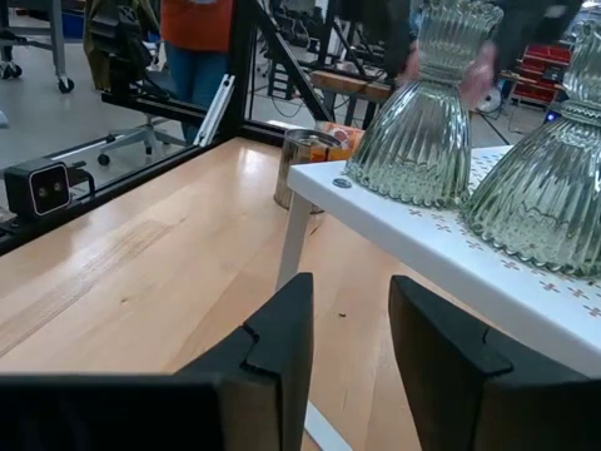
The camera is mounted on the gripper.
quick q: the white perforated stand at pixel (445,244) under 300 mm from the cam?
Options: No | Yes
Yes
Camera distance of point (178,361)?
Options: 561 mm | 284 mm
284 mm
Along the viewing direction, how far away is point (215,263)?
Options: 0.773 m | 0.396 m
0.396 m
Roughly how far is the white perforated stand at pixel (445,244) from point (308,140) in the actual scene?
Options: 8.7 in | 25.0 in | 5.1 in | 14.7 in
14.7 in
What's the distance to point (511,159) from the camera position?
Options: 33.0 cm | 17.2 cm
17.2 cm
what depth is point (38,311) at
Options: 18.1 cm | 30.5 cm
30.5 cm
